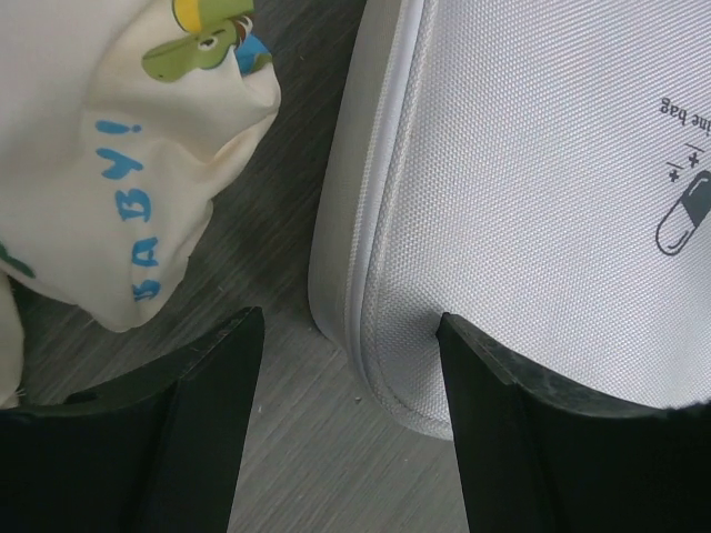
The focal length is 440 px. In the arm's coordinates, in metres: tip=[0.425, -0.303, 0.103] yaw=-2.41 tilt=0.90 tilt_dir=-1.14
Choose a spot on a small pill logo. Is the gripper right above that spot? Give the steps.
Small pill logo: pixel (683, 217)
Going straight down, the gripper lands at: (349, 318)
Error right in the picture ≈ 0.141 m
Error up in the picture ≈ 0.039 m
Picture right, in the arm's axes = (cos(yaw), sin(yaw)) = (cos(-2.41), sin(-2.41)) = (-0.744, -0.668)
Picture up, in the arm's axes = (-sin(yaw), cos(yaw)) = (0.668, -0.744)
Move = error right · picture right + error up · picture up = 0.141 · (-0.744, -0.668) + 0.039 · (0.668, -0.744) = (-0.079, -0.123) m
New position = tip + move = (0.425, -0.303) + (-0.079, -0.123) = (0.346, -0.426) m
Distance to move = √((-0.079)² + (-0.123)²) = 0.146 m
Lined up (within 0.02 m)? 0.146 ≥ 0.02, so no
